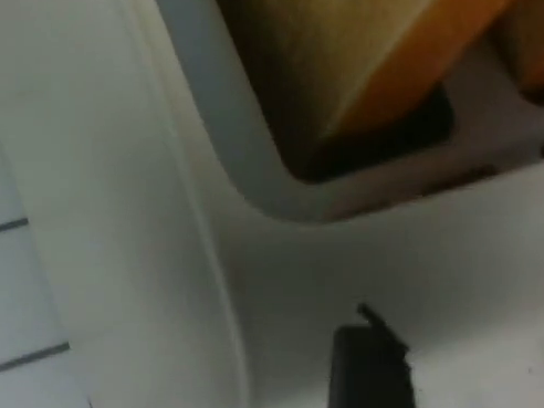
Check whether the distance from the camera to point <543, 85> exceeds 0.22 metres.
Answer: no
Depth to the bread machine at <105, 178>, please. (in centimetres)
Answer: 15.7 centimetres
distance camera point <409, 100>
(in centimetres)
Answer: 15.7 centimetres
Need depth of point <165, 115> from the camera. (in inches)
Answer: 5.6 inches
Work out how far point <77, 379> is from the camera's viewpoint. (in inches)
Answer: 11.4 inches
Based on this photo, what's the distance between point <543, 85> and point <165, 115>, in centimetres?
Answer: 6.2 centimetres
